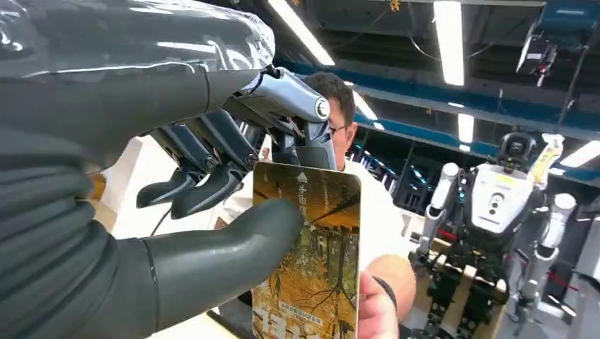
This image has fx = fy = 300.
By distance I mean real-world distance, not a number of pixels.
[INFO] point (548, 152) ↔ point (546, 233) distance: 0.43 metres
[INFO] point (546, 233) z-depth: 1.55 metres
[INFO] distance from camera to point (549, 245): 1.53 metres
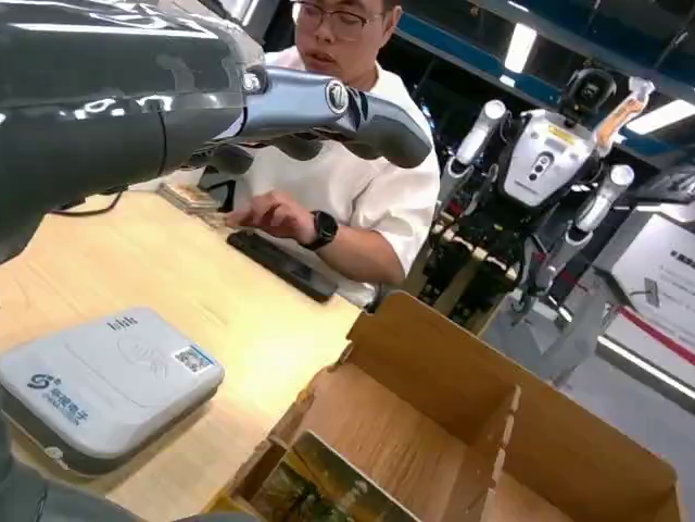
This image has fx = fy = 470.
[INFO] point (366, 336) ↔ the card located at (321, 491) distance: 0.15 metres
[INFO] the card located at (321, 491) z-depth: 0.17 metres
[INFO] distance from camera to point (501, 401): 0.30 metres
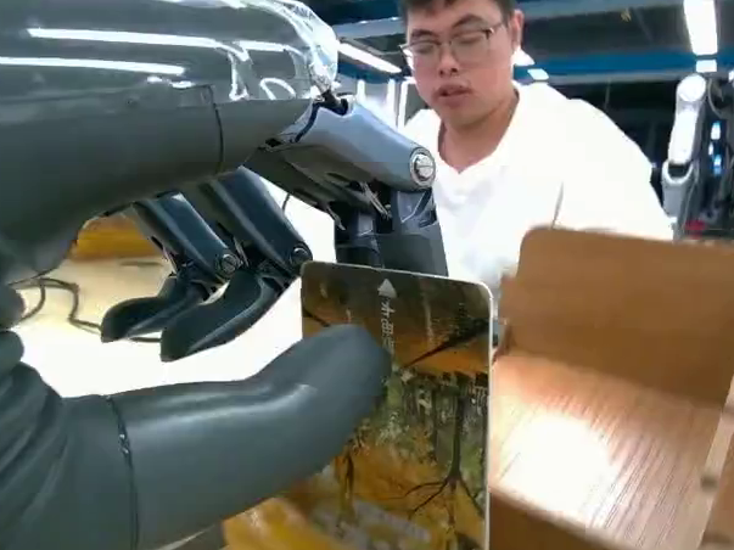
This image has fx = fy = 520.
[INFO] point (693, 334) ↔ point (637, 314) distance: 0.02 metres
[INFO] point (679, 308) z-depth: 0.19 metres
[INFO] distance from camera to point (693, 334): 0.19 metres
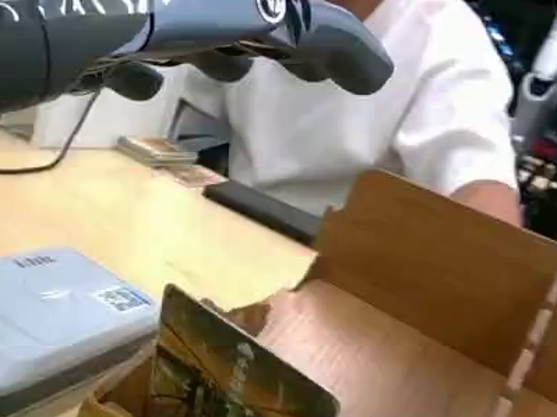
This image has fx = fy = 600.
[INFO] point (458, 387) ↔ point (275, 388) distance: 0.13 metres
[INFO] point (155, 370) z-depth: 0.17 metres
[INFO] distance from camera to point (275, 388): 0.15 metres
